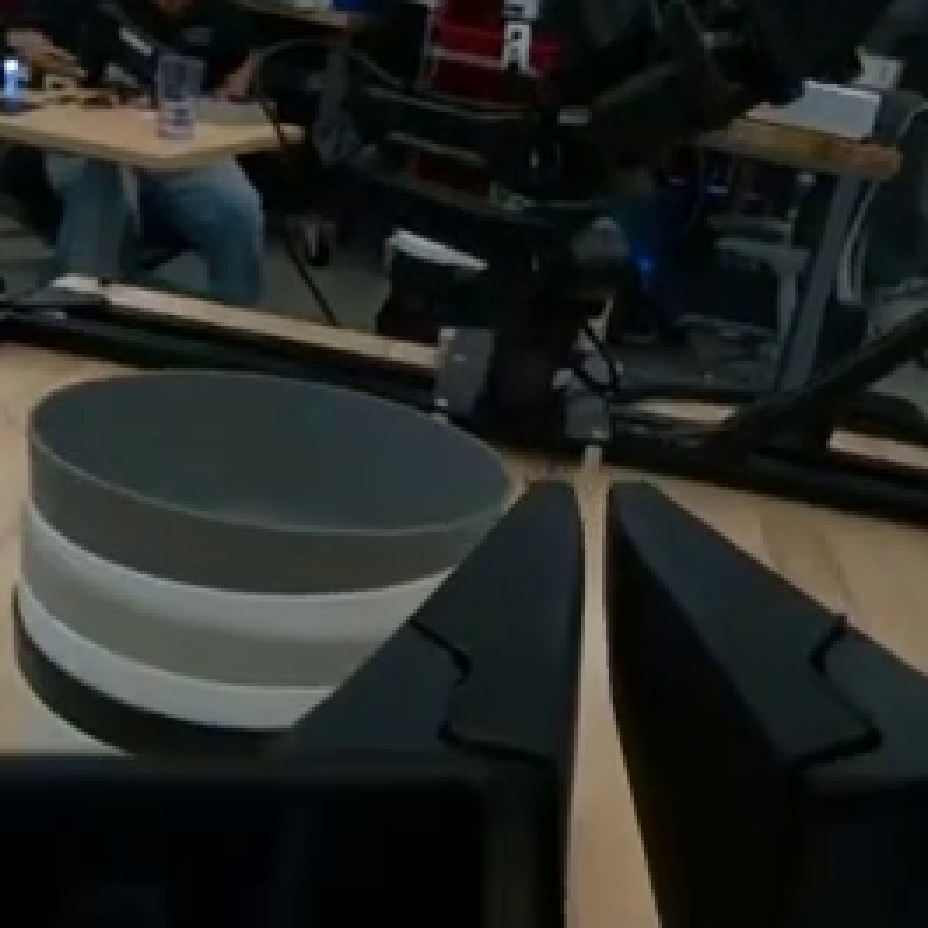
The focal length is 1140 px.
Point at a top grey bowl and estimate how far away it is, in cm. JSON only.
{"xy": [239, 481], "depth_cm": 43.4}
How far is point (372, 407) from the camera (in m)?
0.446
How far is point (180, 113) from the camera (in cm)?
231.7
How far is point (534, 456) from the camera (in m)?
0.777
